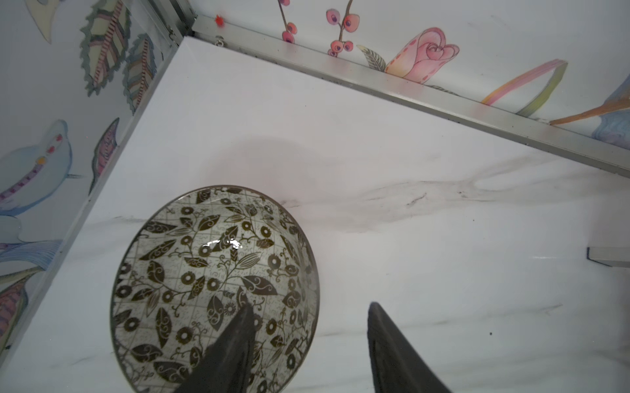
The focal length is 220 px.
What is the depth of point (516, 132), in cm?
23.1
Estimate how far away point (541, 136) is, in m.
0.230
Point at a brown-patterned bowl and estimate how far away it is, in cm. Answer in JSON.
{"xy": [220, 252], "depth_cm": 17.3}
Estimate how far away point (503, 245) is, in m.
0.189
